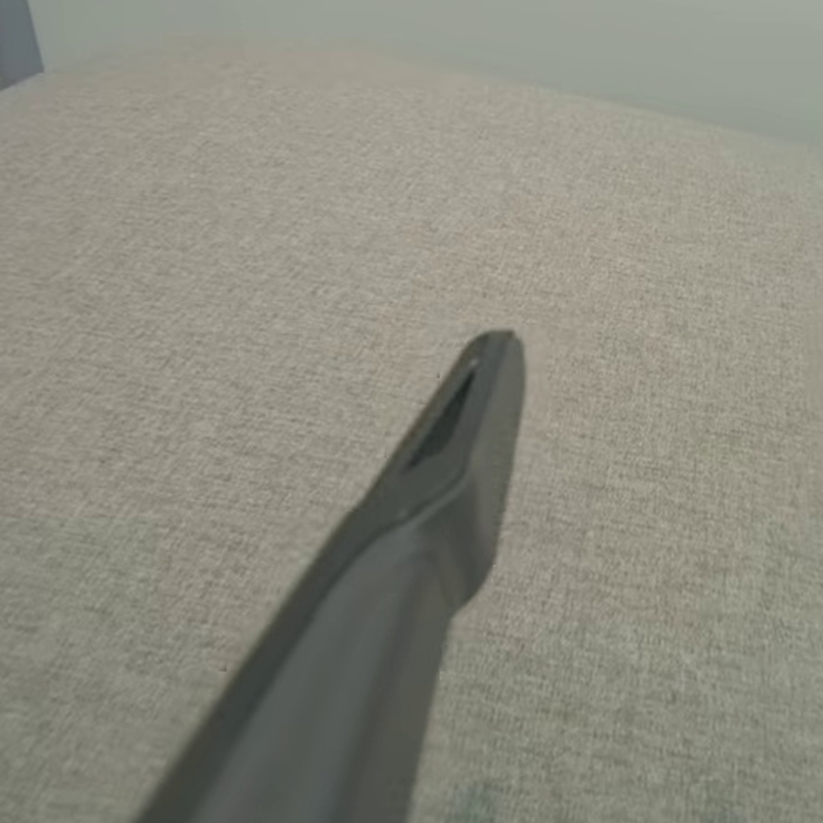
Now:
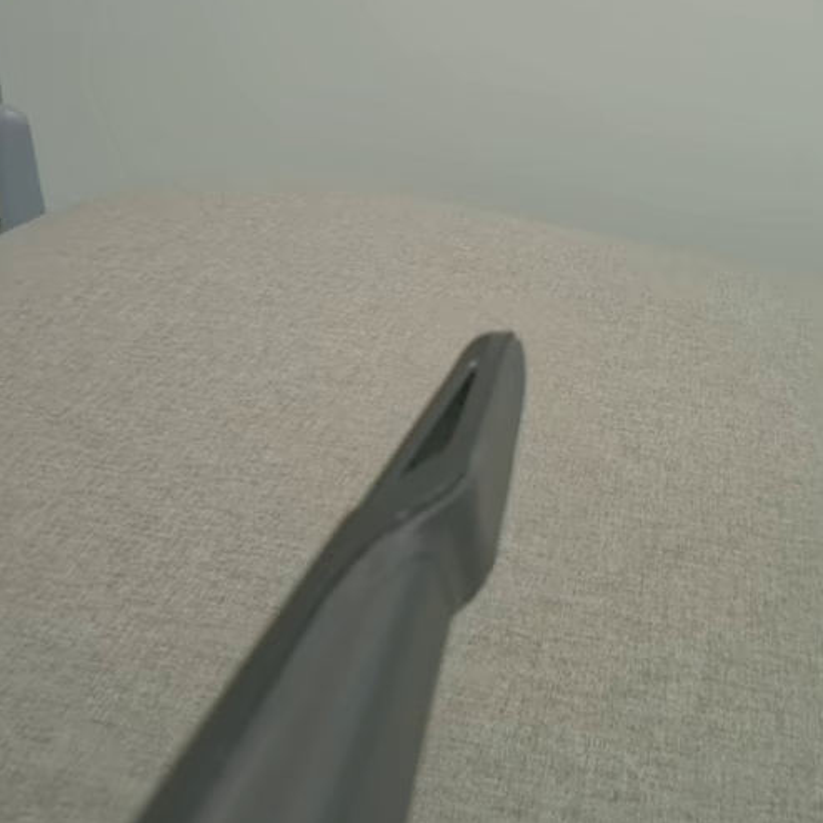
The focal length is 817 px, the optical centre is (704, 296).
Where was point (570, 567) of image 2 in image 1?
[615, 450]
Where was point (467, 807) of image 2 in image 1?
[508, 708]
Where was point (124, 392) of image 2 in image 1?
[118, 255]
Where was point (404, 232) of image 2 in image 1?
[421, 96]
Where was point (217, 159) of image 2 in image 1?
[223, 32]
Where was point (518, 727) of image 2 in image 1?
[563, 621]
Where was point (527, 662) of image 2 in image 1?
[570, 551]
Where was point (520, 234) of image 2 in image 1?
[548, 101]
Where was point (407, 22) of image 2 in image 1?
out of view
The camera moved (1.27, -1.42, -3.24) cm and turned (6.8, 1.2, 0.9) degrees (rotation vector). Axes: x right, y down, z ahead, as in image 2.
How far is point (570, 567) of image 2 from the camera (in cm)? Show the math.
Match in image 1: (615, 450)
Lens distortion: small
Without the rotation = (615, 450) rotated by (-6.8, -1.2, -0.9) degrees = (598, 555)
Parallax in x = 598 − 570 = 28 px
Pixels from centre = 598 − 704 = -106 px
Depth = (focal length × move right − pixels from centre × move ahead) ÷ parallax = (817 × 1.27 − (-106) × (-3.24)) ÷ 28 = (1037.59 − 343.44) ÷ 28 = 694.15 ÷ 28 = 24.8 cm
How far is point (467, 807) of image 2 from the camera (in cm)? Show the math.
Match in image 1: (508, 708)
Lens distortion: too large to triangulate
Depth ≈ 18.9 cm
